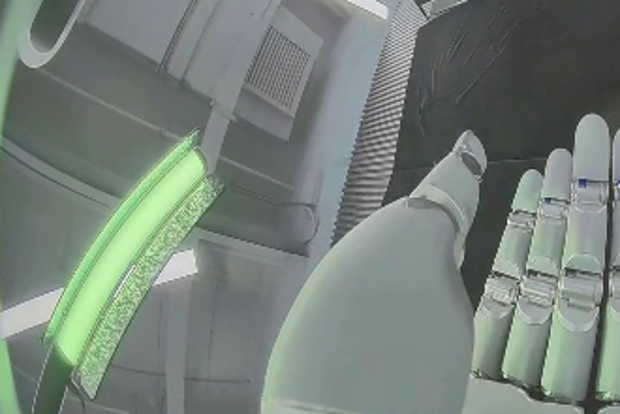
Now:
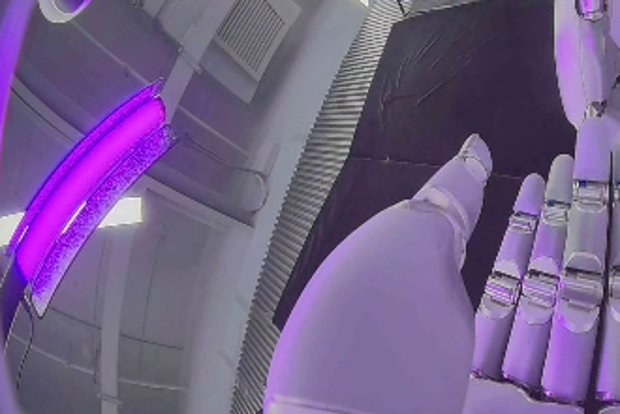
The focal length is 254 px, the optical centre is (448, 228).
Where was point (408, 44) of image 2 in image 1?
[437, 45]
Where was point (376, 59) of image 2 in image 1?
[407, 68]
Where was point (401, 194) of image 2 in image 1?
hidden
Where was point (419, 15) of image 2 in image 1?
[443, 15]
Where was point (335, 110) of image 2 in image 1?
[373, 128]
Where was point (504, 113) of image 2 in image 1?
[550, 93]
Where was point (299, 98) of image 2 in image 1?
[336, 124]
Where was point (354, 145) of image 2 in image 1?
[397, 159]
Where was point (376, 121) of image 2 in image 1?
[418, 129]
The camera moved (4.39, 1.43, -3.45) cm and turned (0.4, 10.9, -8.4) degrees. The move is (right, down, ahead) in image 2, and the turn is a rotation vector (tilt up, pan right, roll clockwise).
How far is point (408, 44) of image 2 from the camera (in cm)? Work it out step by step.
Same point in image 1: (437, 45)
Lens distortion: too large to triangulate
Depth ~ 132.9 cm
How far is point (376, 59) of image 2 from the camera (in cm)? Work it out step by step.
Same point in image 1: (407, 68)
Lens distortion: too large to triangulate
Depth ~ 148.8 cm
